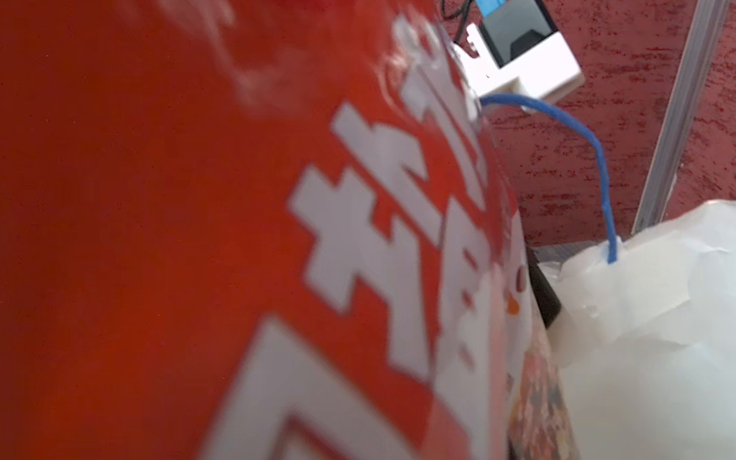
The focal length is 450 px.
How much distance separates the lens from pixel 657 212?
0.77 m

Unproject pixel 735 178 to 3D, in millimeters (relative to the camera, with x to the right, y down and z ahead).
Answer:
(578, -73, 611)

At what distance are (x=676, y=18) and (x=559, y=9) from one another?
0.701 feet

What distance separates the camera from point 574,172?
0.74 metres

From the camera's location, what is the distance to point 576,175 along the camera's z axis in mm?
742

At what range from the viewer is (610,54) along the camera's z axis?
25.09 inches

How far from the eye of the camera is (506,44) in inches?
7.61

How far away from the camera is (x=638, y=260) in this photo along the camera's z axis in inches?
8.38

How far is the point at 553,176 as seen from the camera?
0.74 meters

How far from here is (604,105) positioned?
0.68 m

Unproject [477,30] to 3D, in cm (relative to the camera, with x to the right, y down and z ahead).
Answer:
(5.1, -8.6, 19.8)

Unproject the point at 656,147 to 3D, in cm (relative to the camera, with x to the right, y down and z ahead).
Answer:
(52.4, -13.9, 73.0)

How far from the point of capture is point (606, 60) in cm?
64.2

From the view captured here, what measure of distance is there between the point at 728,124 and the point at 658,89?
0.12 meters

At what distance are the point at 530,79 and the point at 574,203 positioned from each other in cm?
65.8
